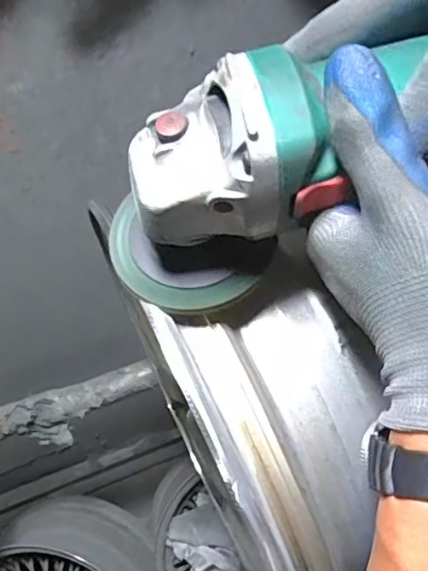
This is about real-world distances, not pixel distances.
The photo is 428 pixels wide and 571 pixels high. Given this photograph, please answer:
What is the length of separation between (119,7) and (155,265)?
0.401 meters

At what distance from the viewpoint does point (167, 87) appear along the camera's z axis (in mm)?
718

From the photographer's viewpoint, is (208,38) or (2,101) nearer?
(2,101)

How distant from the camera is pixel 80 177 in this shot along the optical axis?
28.51 inches

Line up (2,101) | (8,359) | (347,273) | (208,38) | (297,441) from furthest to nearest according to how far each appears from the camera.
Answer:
(8,359)
(208,38)
(2,101)
(297,441)
(347,273)

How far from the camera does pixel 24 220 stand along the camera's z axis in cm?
71.6

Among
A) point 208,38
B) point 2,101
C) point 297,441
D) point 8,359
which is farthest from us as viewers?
point 8,359

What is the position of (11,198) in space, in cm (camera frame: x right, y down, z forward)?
(-25.4, -10.2, 69.3)

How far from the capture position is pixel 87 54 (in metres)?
0.632

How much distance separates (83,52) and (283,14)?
0.236 meters

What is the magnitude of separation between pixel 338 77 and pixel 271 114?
3.0 cm

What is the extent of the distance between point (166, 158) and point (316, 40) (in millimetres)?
91

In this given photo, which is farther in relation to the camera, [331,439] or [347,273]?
[331,439]

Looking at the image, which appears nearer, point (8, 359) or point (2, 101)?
point (2, 101)

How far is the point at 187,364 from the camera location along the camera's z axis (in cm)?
31.0

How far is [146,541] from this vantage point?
3.142 feet

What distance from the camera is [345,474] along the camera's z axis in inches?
13.20

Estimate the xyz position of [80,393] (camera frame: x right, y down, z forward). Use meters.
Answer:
(-0.170, 0.140, 0.679)

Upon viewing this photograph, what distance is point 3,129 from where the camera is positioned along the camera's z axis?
64.2cm

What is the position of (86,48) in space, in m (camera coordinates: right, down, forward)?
(-0.140, -0.248, 0.627)

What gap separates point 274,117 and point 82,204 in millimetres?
534

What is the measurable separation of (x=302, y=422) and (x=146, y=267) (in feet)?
0.435

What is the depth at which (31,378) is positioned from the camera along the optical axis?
36.10 inches
